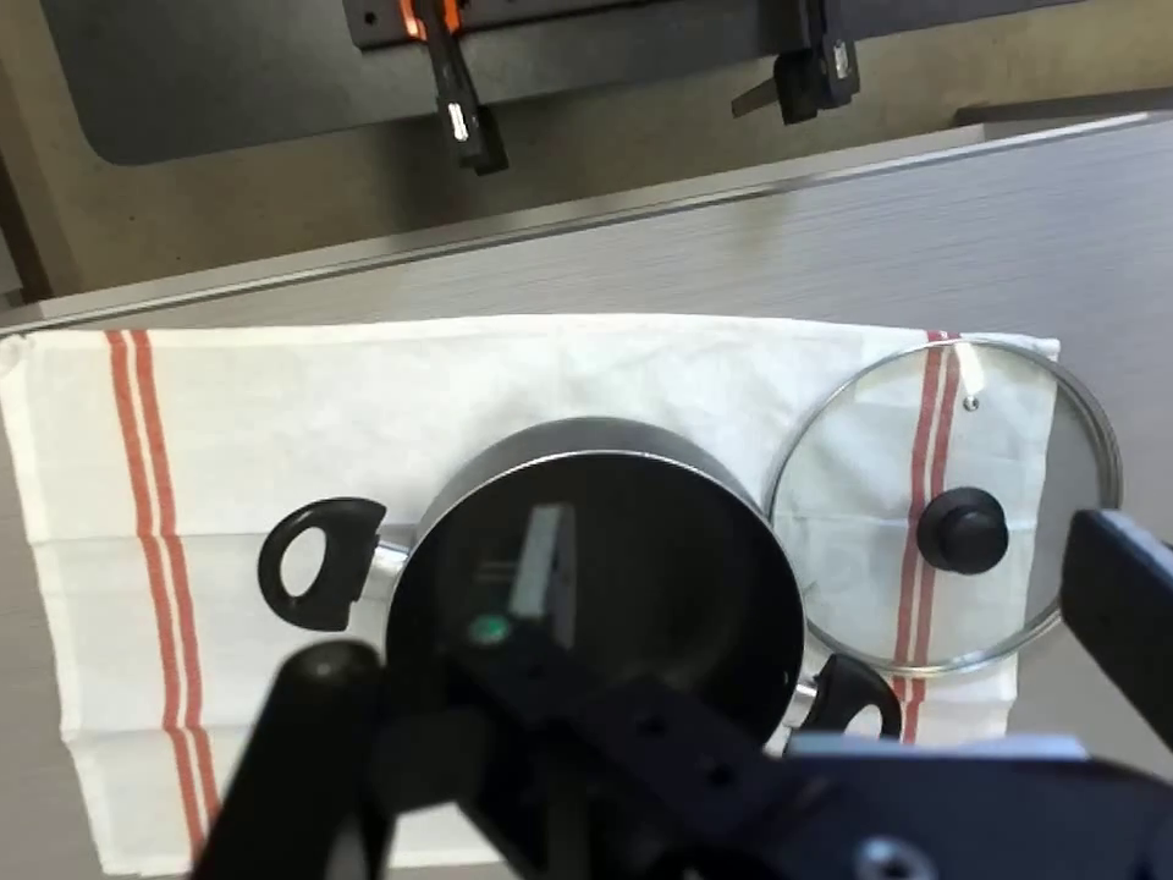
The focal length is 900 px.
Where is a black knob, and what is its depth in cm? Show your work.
Location: (967, 531)
Endpoints: (915, 531), (1008, 531)
Span in pixels = 1008 - 915 = 93 px
Real span ≈ 6.2 cm
Distance = focal length · real span / span in pixels = 900 · 6.2 / 93 = 60.0 cm
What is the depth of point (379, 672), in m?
0.108
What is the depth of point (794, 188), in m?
0.571
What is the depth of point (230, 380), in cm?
57.4
